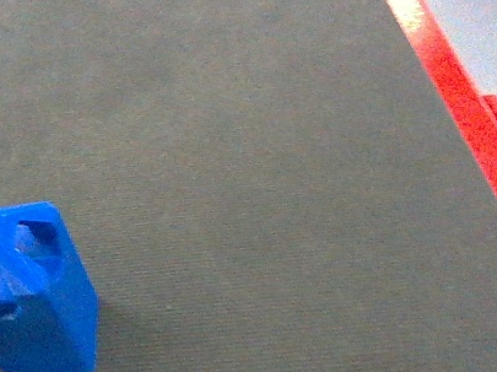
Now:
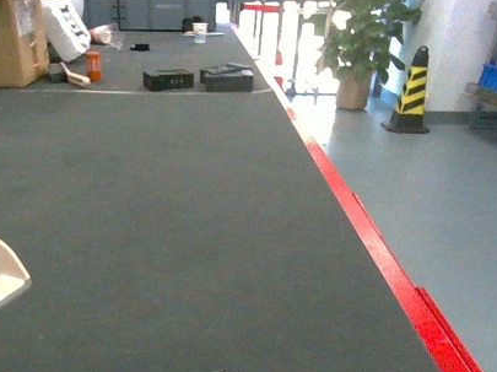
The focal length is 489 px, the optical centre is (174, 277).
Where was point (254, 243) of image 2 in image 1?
[227, 42]
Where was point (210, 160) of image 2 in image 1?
out of view
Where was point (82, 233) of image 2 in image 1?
out of view
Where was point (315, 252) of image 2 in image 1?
[323, 47]
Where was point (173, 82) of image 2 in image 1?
out of view
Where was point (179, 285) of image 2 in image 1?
[111, 136]
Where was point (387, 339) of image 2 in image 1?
[443, 203]
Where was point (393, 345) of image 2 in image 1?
[454, 215]
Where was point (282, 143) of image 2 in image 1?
out of view
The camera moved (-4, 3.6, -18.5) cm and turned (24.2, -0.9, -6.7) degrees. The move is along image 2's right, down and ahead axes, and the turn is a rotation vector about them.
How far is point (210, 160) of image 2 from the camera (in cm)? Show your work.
Same point in image 1: out of view, so can't triangulate
Depth by eye ≈ 90.0 cm
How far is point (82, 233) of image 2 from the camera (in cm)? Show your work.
Same point in image 1: out of view, so can't triangulate
Depth by eye ≈ 64.5 cm
